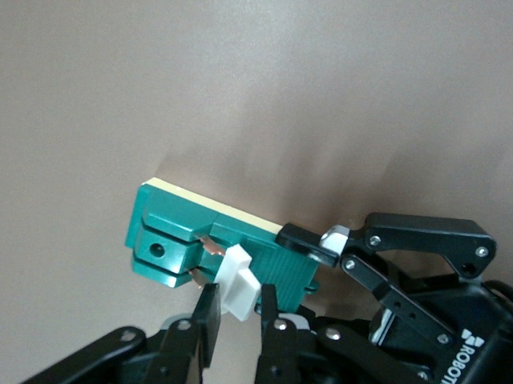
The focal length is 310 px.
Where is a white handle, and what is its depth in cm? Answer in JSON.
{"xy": [239, 282], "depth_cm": 16.2}
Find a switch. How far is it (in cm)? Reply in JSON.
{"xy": [184, 228], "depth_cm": 16.4}
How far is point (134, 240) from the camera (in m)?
0.19
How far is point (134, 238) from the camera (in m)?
0.19
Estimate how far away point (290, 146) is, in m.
0.19
